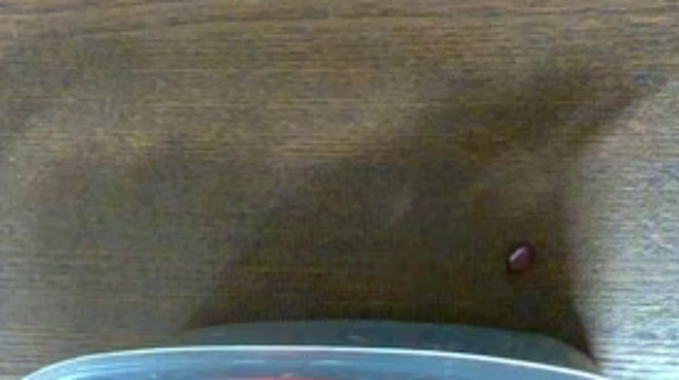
Of the point at (45, 233) and the point at (655, 82), is the latter farther from the camera? Write 1 for yes and 0 for no.

0

Check: the point at (228, 53) nearer than 10 centimetres to camera? Write 1 for yes and 0 for no.

0

Say the depth of the point at (369, 218). In cm, please. Write numbers in words.

Twenty-one centimetres

From the point at (137, 324), how far is the point at (655, 82)? In cm, please. Write numbers in words.

Fifteen centimetres

Depth of the point at (137, 324) from the viewer? In cm, please. Write numbers in words.

Twenty-three centimetres

